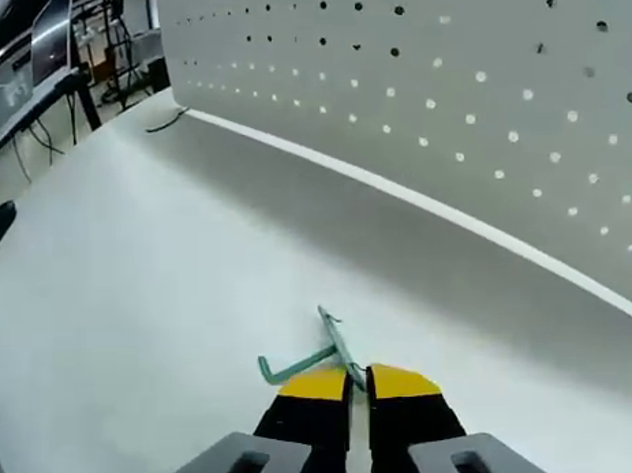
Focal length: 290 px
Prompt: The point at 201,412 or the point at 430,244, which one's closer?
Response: the point at 201,412

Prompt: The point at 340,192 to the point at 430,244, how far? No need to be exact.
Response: 74 mm

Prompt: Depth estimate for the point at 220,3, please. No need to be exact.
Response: 179 mm

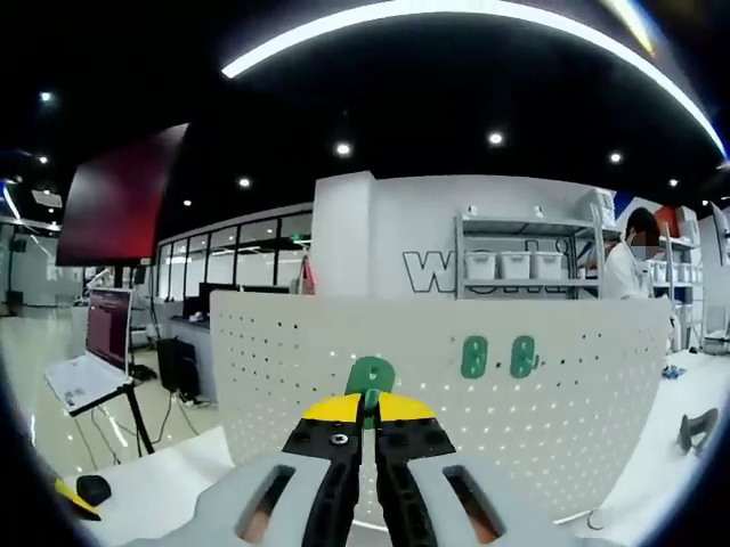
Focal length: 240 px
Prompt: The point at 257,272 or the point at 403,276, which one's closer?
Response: the point at 403,276

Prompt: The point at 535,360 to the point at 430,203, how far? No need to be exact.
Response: 2717 mm

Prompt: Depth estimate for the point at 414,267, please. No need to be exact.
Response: 2641 mm

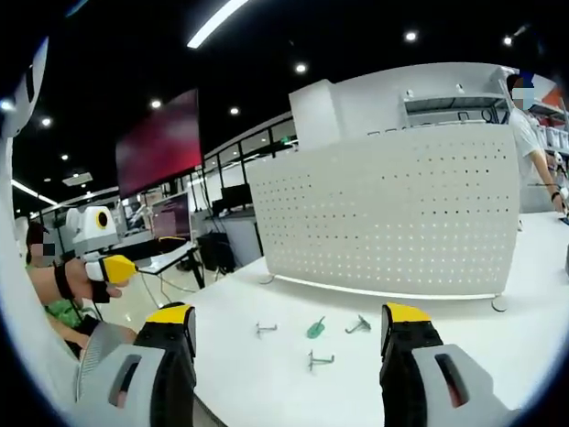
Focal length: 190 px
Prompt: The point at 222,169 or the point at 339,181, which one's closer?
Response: the point at 339,181

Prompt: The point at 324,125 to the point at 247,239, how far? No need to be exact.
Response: 1935 mm

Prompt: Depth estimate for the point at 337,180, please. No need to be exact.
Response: 418 mm

